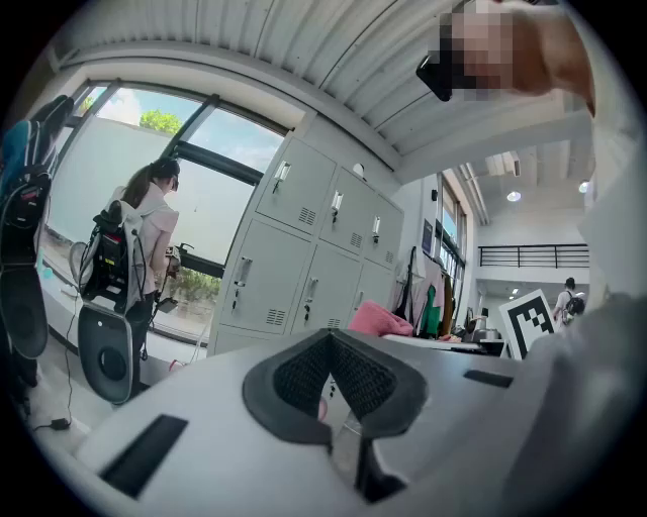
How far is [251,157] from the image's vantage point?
3.441 feet

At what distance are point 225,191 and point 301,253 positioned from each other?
0.869 metres

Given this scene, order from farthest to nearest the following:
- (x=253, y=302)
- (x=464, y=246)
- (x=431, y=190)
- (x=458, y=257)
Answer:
(x=464, y=246) → (x=458, y=257) → (x=431, y=190) → (x=253, y=302)

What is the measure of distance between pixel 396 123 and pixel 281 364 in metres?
1.974

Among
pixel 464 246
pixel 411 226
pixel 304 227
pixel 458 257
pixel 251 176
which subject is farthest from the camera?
pixel 464 246

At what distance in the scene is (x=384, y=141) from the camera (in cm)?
140.0

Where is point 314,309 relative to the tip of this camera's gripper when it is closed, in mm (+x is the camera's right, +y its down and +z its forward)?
(-53, 189, 574)

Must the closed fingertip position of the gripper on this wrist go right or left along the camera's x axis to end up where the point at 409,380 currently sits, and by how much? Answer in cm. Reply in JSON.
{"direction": "right", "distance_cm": 2.8}

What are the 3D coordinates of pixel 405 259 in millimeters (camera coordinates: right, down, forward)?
(902, 19, 1577)

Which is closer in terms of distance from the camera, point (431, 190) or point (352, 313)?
point (352, 313)

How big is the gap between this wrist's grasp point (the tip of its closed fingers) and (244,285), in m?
0.520

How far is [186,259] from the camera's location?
2.997ft

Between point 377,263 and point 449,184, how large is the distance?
5.231 m

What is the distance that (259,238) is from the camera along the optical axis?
55.2 cm

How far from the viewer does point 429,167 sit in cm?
131.6

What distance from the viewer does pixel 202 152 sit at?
0.811m

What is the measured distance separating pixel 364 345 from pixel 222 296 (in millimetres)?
573

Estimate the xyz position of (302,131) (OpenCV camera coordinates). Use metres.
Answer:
(-0.180, -1.039, 1.043)

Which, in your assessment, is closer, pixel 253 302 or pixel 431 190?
pixel 253 302

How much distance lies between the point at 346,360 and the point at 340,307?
27.62 inches

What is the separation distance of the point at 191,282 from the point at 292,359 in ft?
4.664

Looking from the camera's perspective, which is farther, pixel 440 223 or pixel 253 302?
pixel 440 223

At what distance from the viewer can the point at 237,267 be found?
0.513 m

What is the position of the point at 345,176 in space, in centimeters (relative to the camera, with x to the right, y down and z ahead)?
(10.9, -43.0, 74.6)

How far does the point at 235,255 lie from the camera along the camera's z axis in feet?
1.668

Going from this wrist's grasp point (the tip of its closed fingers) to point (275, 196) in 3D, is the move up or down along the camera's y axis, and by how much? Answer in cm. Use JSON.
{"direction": "up", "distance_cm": 30.0}

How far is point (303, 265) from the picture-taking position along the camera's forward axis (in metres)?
0.649
